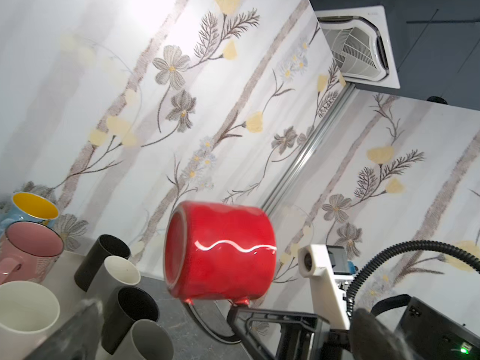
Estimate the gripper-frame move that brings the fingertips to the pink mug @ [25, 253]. 11.3in to the left, 6.8in down, 8.7in forward
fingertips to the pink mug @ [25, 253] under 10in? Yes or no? no
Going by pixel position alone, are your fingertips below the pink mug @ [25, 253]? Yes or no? yes
